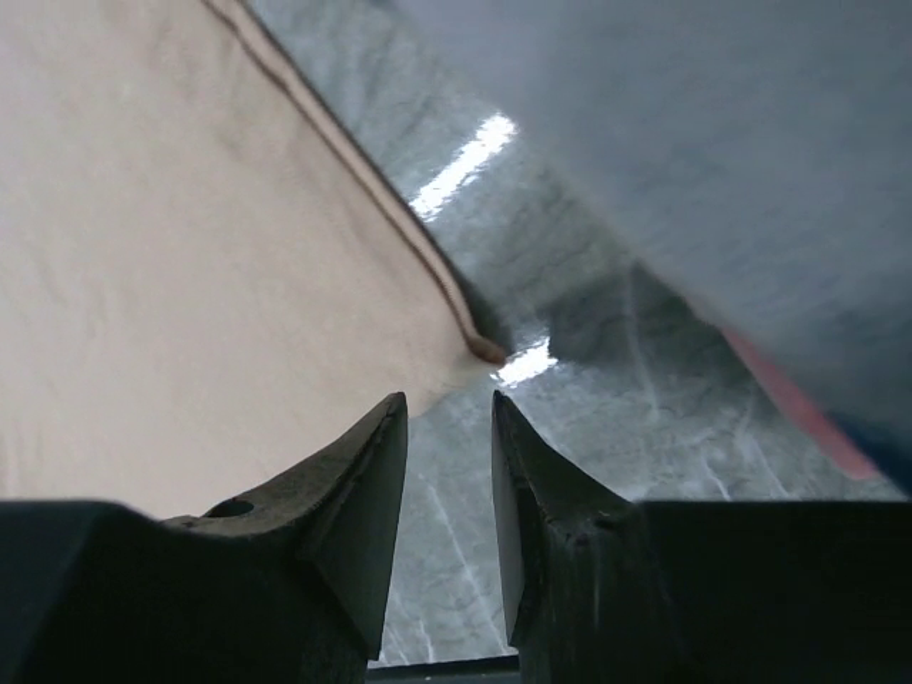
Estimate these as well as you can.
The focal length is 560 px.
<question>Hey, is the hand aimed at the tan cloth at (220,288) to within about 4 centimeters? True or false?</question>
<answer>False</answer>
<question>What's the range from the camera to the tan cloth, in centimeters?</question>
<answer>21.2</answer>
